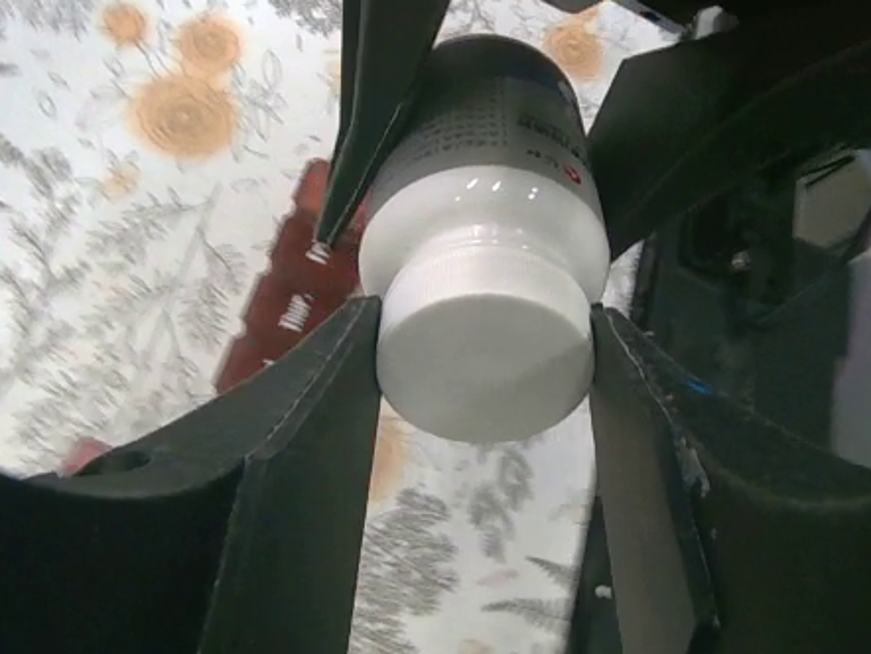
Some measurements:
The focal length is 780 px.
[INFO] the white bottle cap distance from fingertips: 1.9 cm.
